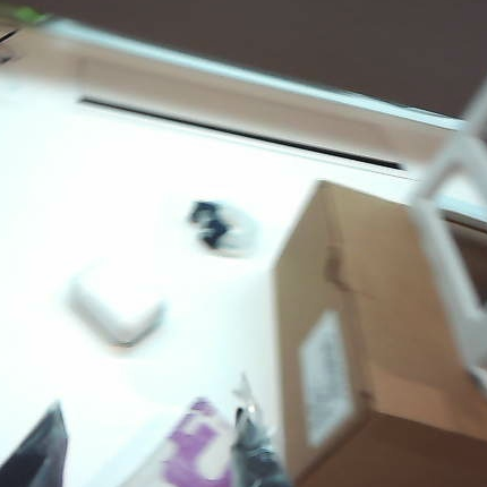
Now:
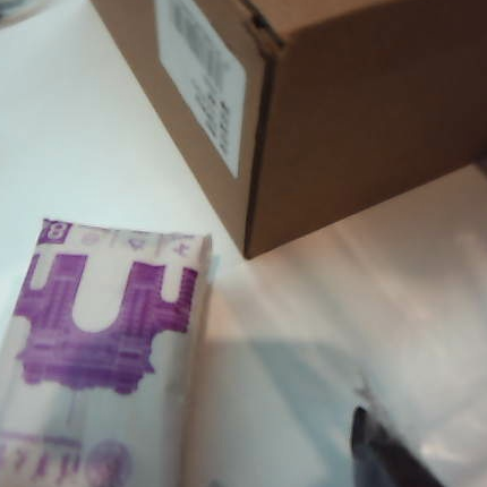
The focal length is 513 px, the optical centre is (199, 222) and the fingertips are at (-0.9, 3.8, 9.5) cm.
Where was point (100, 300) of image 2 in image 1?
[215, 464]
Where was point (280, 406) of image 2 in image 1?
out of view
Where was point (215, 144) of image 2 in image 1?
[311, 420]
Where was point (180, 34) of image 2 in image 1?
[322, 355]
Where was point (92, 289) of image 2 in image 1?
[214, 454]
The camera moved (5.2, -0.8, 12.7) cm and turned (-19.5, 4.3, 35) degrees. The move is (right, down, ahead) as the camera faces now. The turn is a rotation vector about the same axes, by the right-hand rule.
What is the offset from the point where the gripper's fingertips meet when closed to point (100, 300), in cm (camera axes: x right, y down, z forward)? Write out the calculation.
In image 1: (215, 464)
Lens distortion: small
Without the rotation = (215, 464) rotated by (19.5, -4.3, -35) degrees = (253, 246)
Parallax in x = 253 − 100 = 153 px
Pixels from centre = 253 − 199 = 54 px
Depth = (focal length × move right − pixels from centre × move ahead) ÷ parallax = (513 × 5.2 − 54 × 12.7) ÷ 153 = (2667.6 − 685.8) ÷ 153 = 1981.8 ÷ 153 = 13.0 cm
Right of the camera = (x − centre x) × depth ÷ focal length = (100 − 199) × 13.0 ÷ 513 = -2.5 cm
Down from the camera = (y − centre y) × depth ÷ focal length = (300 − 222) × 13.0 ÷ 513 = 2.0 cm
From the fingertips = (right, down, depth) − fingertips = (-2.5, 2.0, 13.0) − (-0.9, 3.8, 9.5) = (-1.6, -1.8, 3.5) cm
Is that point where the fingertips would close? no
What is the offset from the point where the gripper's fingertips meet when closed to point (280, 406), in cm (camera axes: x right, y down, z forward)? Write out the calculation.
In image 1: out of view, so can't triangulate
Depth ≈ 14.8 cm
Right of the camera = (x − centre x) × depth ÷ focal length = (280 − 199) × 14.8 ÷ 513 = 2.3 cm
Down from the camera = (y − centre y) × depth ÷ focal length = (406 − 222) × 14.8 ÷ 513 = 5.3 cm
From the fingertips = (right, down, depth) − fingertips = (2.3, 5.3, 14.8) − (-0.9, 3.8, 9.5) = (3.2, 1.5, 5.3) cm
Is that point where the fingertips would close? no
